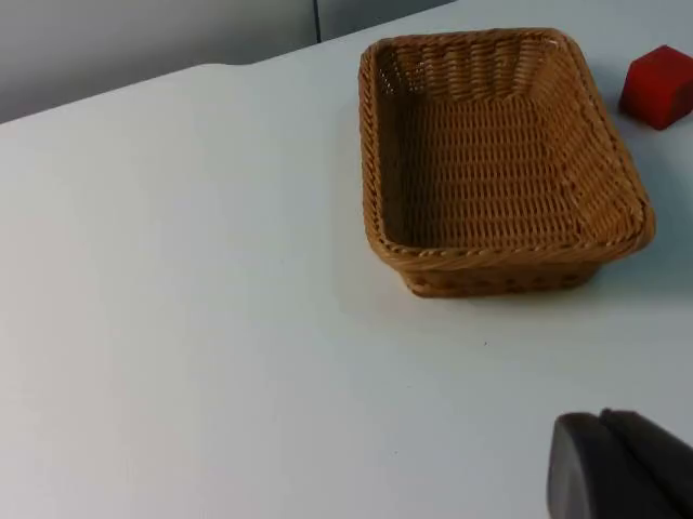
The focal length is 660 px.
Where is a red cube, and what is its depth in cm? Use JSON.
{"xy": [657, 91], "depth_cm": 60.9}
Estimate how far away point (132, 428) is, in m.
0.460
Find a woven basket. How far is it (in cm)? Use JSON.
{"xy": [504, 188], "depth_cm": 57.5}
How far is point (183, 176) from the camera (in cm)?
63.8
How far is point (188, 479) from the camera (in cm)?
43.1
